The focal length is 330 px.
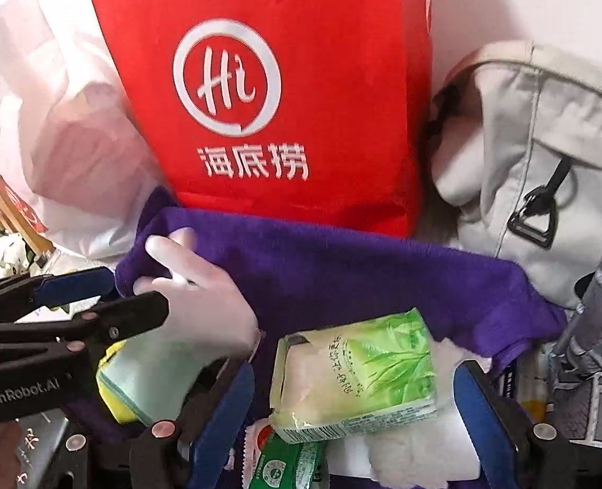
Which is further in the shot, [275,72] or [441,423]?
[275,72]

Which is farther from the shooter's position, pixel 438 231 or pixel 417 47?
pixel 438 231

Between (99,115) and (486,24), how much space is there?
1.207ft

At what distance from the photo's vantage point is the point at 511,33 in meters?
0.190

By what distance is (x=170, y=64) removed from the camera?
196 millimetres

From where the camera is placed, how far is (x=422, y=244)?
220 millimetres

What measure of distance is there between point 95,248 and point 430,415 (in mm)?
358

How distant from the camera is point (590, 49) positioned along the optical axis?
15.7 cm

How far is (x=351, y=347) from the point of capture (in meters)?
0.141

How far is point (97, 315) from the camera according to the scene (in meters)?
0.123

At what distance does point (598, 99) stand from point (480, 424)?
0.175 metres

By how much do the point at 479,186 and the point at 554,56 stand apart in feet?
0.351

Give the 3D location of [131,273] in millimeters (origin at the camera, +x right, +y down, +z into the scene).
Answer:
(-161, 23, 280)

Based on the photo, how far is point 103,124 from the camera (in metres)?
0.280

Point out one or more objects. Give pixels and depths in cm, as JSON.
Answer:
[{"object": "towel", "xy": [348, 262], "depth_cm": 24.5}, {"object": "beige backpack", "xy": [535, 155], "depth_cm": 15.8}, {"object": "green sachet", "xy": [284, 475], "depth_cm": 13.5}, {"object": "green tissue pack", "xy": [353, 369], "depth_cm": 13.4}]

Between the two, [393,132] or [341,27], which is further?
[393,132]

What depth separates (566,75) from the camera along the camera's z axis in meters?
0.114

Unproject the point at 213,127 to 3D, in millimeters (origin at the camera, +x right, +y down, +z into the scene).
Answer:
(-66, -85, 225)
